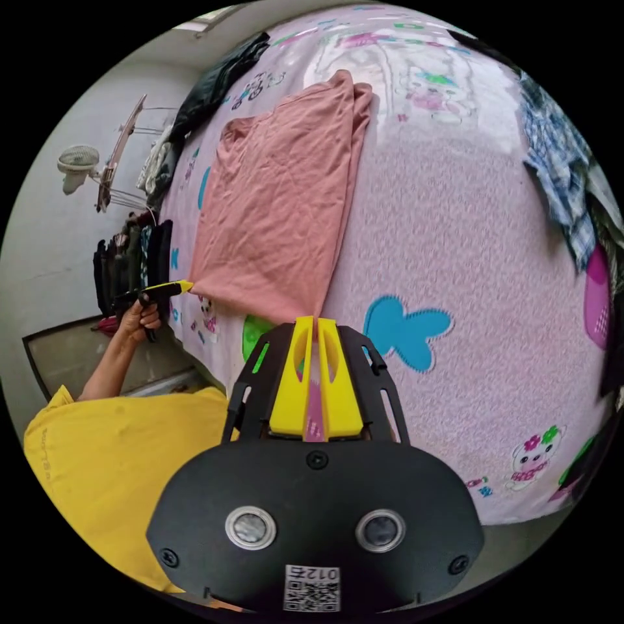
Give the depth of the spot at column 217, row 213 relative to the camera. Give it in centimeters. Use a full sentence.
From the viewpoint of this photo, the spot at column 217, row 213 is 30.7 centimetres away.

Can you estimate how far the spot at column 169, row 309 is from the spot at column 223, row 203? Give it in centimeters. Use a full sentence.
Measured point to point, the spot at column 223, row 203 and the spot at column 169, row 309 are 56.2 centimetres apart.

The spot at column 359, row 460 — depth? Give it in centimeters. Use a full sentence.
From where the picture was taken, the spot at column 359, row 460 is about 4.3 centimetres away.

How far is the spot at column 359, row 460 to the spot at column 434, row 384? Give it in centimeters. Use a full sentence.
Between the spot at column 359, row 460 and the spot at column 434, row 384, the distance is 18.8 centimetres.

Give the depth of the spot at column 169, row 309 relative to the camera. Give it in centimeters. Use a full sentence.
The spot at column 169, row 309 has a depth from the camera of 61.8 centimetres.

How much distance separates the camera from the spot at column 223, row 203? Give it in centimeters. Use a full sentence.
The spot at column 223, row 203 appears at a camera distance of 29.6 centimetres.

